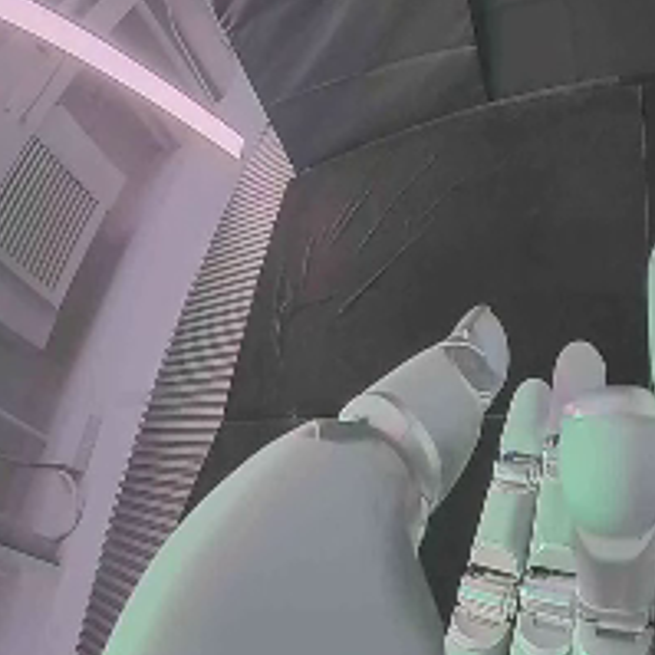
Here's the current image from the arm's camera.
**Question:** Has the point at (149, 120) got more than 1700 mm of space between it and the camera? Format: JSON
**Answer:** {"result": true}

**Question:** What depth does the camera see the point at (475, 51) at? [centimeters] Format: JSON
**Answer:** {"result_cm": 98.9}

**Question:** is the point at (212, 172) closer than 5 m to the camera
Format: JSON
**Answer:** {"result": true}

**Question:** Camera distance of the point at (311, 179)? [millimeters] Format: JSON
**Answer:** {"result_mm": 1460}

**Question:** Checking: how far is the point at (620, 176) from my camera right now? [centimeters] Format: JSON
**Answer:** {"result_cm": 72.9}

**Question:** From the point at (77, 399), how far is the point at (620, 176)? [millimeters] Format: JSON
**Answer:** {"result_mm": 2417}

